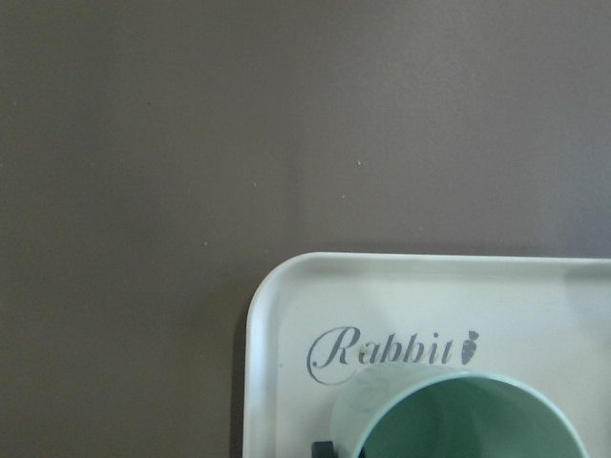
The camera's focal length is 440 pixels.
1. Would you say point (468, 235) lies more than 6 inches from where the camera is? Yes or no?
yes
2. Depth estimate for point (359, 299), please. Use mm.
224 millimeters
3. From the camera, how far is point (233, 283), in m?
0.221 meters
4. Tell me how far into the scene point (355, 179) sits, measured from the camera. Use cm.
23.5 centimeters
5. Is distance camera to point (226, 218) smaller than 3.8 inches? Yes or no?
no
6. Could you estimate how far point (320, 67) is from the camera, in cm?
24.2 centimeters
